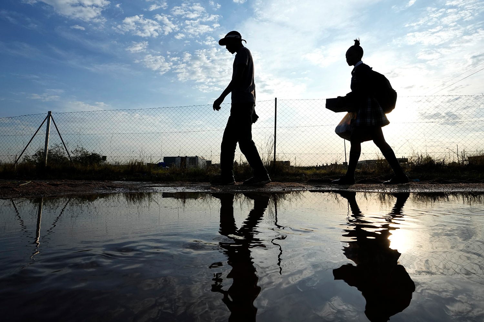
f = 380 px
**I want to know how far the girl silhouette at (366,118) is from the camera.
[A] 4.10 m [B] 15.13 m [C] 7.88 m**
[A]

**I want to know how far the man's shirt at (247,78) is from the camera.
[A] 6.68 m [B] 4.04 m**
[B]

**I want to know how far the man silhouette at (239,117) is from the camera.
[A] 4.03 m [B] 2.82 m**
[A]

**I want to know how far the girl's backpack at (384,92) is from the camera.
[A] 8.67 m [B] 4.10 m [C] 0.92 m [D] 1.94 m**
[B]

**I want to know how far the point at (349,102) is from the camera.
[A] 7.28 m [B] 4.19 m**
[B]

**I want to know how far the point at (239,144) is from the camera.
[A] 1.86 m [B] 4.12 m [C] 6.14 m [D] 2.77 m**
[B]

